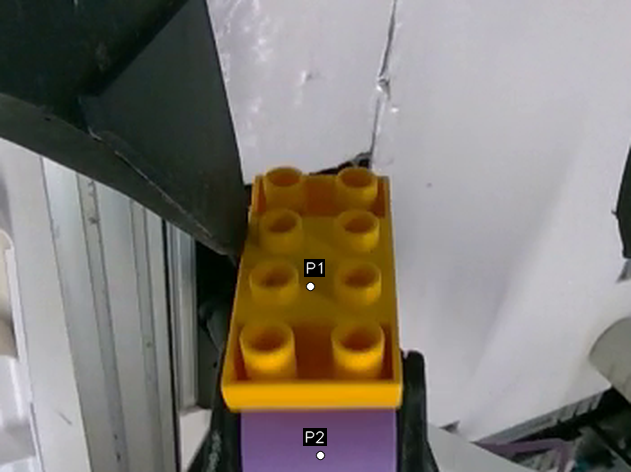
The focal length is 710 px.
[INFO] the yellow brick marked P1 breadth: 3.1 cm
